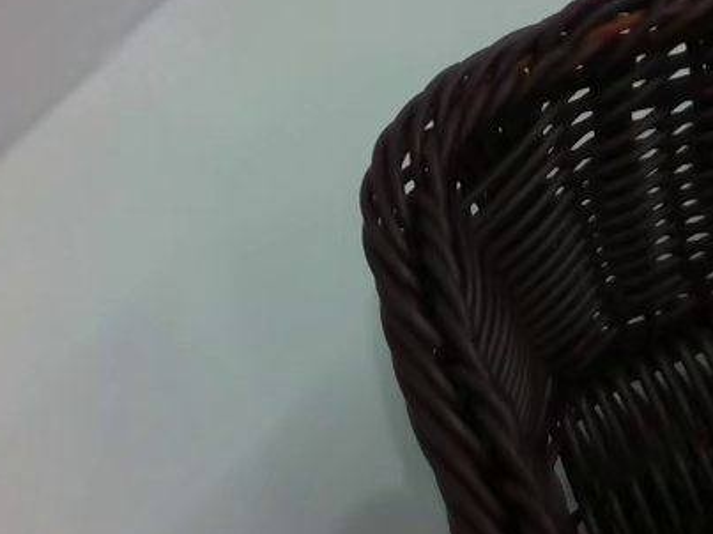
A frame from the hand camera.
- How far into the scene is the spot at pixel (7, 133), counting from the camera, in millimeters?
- 443 millimeters
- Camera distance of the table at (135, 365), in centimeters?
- 39.3 centimeters
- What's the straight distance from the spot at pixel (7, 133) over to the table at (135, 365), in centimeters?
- 12.1 centimeters
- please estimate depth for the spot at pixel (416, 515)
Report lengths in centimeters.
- 34.6 centimeters
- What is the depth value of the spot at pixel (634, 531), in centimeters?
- 32.1 centimeters
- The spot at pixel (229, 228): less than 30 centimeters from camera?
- no
